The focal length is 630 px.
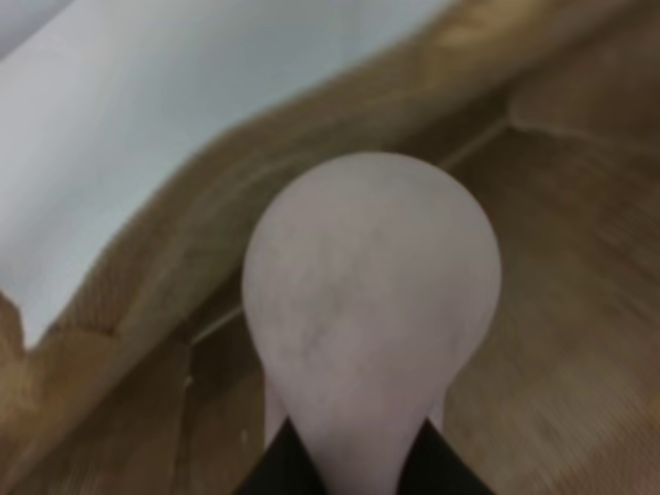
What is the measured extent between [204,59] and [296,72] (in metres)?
0.068

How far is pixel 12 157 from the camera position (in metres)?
0.466

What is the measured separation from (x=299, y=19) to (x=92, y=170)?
7.30 inches

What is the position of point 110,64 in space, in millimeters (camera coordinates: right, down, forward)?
(-159, -132, 455)

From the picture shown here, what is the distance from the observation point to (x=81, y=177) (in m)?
0.463

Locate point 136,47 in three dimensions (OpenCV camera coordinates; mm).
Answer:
(-140, -143, 453)

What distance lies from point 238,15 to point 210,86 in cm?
5.3

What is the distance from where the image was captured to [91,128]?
461mm

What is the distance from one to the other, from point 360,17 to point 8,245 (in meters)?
0.300

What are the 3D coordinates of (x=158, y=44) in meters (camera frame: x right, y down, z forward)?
(-0.124, -0.146, 0.452)

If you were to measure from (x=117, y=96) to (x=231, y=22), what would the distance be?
0.323 ft

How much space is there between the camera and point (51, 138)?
464mm

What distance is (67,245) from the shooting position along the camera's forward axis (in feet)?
1.498

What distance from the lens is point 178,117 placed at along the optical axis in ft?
1.488

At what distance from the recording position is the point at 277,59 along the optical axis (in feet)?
1.462

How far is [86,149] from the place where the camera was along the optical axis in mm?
462

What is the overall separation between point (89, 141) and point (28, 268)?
102 millimetres

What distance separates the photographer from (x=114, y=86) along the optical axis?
457 millimetres
